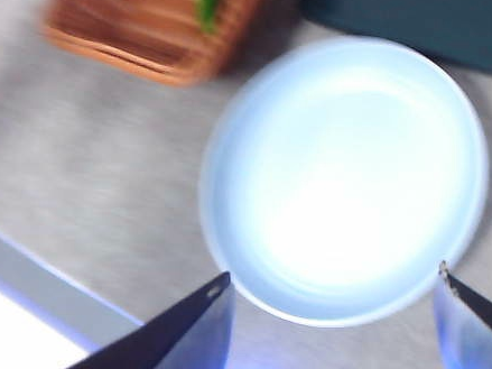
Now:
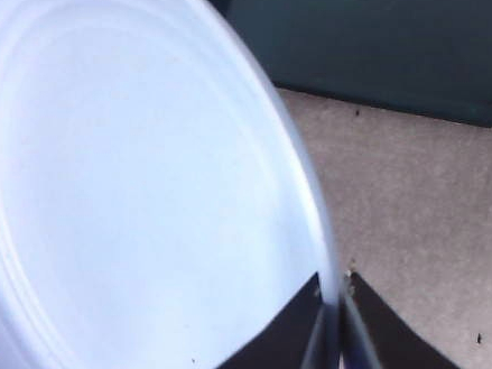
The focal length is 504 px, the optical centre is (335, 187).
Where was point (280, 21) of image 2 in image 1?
out of view
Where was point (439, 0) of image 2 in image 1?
out of view
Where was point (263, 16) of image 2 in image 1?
out of view
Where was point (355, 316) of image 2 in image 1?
on the gripper
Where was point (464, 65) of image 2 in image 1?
out of view
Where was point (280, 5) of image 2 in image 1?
out of view
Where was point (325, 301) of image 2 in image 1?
on the gripper
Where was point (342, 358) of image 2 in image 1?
on the gripper
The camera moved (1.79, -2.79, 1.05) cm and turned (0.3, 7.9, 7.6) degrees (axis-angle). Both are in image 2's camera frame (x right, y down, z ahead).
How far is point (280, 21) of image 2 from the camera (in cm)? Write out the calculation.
Same point in image 1: out of view, so can't triangulate
Estimated depth ≈ 38.2 cm
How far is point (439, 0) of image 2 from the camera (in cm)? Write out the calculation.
Same point in image 1: out of view, so can't triangulate
Estimated depth ≈ 35.2 cm
